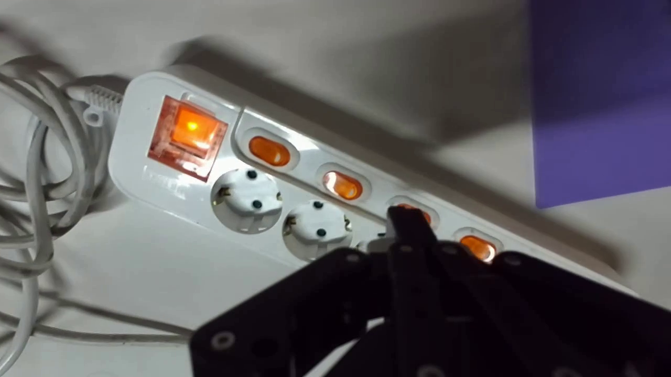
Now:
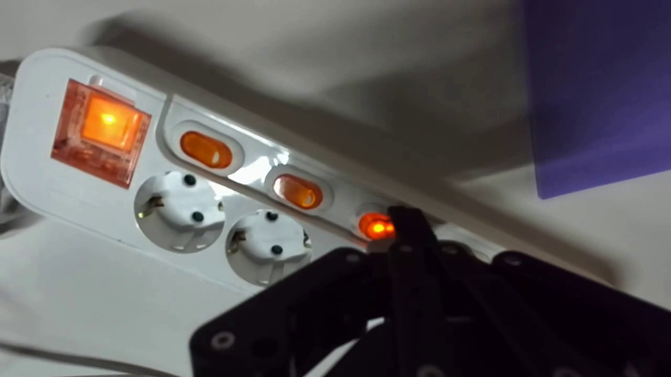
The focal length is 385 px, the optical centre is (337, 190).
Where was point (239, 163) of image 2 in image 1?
[296, 162]
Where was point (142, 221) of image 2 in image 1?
[216, 207]
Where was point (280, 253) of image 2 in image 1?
[324, 235]
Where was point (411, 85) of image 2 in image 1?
[436, 95]
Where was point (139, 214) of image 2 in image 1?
[214, 202]
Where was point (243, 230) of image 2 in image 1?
[294, 216]
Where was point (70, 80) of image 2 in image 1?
[166, 97]
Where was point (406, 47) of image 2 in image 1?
[433, 64]
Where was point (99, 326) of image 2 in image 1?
[167, 294]
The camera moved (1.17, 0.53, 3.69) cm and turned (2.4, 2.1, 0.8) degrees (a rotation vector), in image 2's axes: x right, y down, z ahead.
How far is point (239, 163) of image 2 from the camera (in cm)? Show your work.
Same point in image 1: (296, 162)
Lens distortion: small
With the camera's turn undone = (296, 162) rotated by (-2.4, -2.1, -0.8) degrees = (281, 179)
Parallax in x = 281 − 239 = 42 px
Pixels from centre = 281 − 337 = -56 px
Depth = (focal length × move right − pixels from centre × move ahead) ÷ parallax = (385 × 1.17 − (-56) × 3.69) ÷ 42 = (450.45 − (-206.64)) ÷ 42 = 657.09 ÷ 42 = 15.6 cm
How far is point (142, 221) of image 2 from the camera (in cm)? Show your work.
Same point in image 1: (216, 207)
Lens distortion: small
With the camera's turn undone = (216, 207) rotated by (-2.4, -2.1, -0.8) degrees = (200, 225)
Parallax in x = 200 − 142 = 58 px
Pixels from centre = 200 − 337 = -137 px
Depth = (focal length × move right − pixels from centre × move ahead) ÷ parallax = (385 × 1.17 − (-137) × 3.69) ÷ 58 = (450.45 − (-505.53)) ÷ 58 = 955.98 ÷ 58 = 16.5 cm
